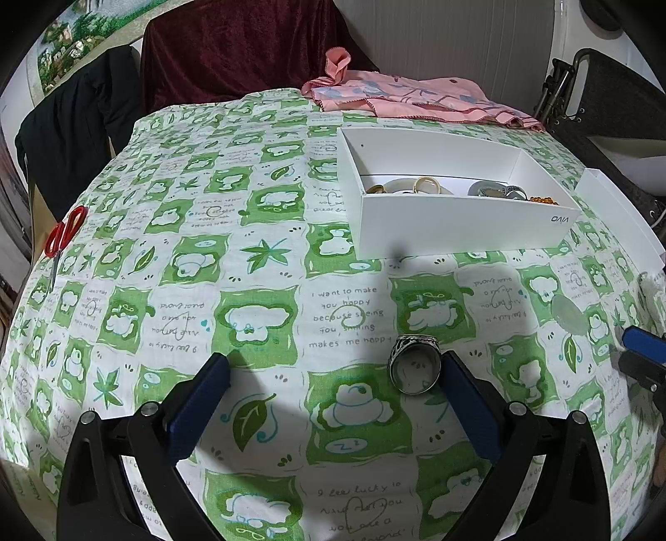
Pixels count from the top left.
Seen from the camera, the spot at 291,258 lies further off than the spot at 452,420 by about 55 mm.
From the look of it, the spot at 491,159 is 188 mm from the camera.
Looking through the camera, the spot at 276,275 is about 141 mm away.
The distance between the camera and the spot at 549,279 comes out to 139 mm.
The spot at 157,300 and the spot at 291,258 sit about 89 mm from each other.
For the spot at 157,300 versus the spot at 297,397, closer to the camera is the spot at 297,397.
